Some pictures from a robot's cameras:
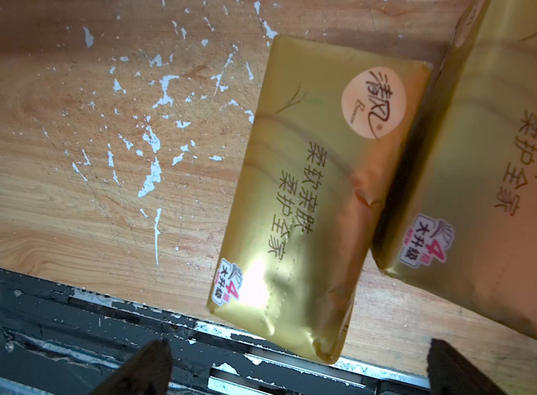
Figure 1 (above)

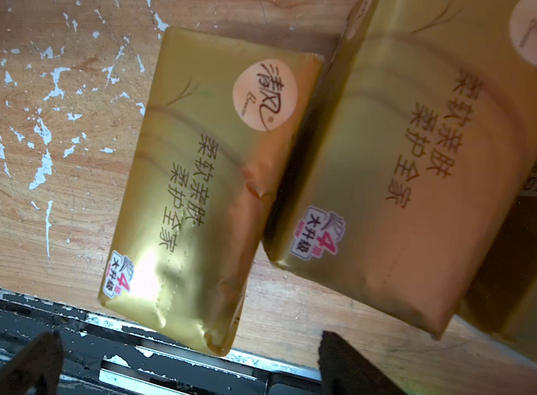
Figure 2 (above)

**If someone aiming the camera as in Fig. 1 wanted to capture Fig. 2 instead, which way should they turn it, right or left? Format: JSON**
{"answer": "right"}

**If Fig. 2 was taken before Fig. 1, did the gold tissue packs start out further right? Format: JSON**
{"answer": "no"}

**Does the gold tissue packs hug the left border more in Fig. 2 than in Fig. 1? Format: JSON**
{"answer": "yes"}

